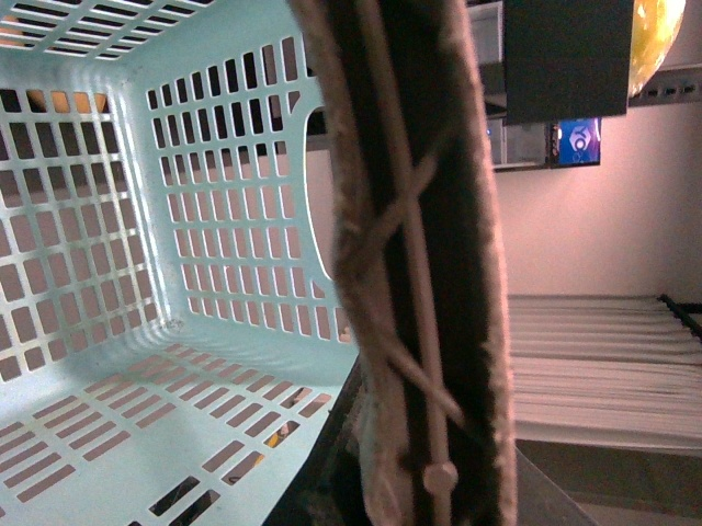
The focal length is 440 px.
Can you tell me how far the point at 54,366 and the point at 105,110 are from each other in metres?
0.18

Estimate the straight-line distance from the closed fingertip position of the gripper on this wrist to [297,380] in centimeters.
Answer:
19.9

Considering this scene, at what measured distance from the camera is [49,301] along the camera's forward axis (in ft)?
0.99

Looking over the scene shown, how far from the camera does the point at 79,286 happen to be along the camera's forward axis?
30.9 centimetres

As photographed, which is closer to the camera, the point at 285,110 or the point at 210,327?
the point at 285,110

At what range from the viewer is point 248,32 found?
255 millimetres

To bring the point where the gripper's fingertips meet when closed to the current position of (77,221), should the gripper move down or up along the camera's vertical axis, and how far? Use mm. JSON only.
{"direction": "up", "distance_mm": 54}

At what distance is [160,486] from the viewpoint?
0.727ft

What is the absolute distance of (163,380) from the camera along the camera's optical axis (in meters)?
0.30

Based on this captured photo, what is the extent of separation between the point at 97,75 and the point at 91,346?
194 millimetres

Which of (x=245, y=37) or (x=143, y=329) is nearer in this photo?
(x=245, y=37)

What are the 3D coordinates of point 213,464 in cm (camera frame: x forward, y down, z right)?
(23.2, 10.4, -7.3)

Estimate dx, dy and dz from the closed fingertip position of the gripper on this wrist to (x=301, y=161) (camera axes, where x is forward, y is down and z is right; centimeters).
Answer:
(16.1, -8.6, -3.8)

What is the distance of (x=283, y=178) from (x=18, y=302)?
7.37 inches

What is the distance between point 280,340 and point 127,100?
20.9cm

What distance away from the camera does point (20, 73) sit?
10.53 inches

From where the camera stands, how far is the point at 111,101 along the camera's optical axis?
0.31 metres

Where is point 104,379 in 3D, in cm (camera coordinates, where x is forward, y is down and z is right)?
(30.7, 7.8, -17.3)

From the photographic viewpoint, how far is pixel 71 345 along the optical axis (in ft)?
1.02

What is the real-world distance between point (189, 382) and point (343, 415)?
0.25 meters

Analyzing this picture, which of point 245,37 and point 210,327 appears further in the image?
point 210,327

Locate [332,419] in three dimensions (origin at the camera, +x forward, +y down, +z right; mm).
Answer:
(79, 27, -3)

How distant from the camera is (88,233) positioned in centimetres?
31.1

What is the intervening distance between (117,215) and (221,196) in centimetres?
7.8
